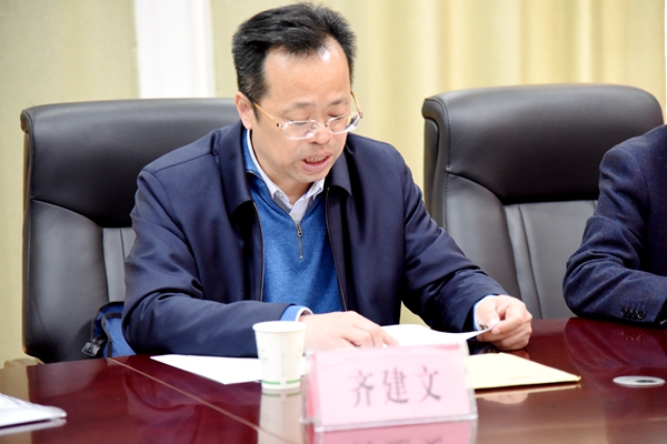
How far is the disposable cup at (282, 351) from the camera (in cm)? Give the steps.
Opposite edges: (279, 320), (279, 389)
Actual span ~ 9.4 cm
Apparent span = 389 - 320 = 69 px
Focal length ~ 2040 px
Distance from the camera = focal length * actual span / apparent span = 2040 * 9.4 / 69 = 277.9 cm
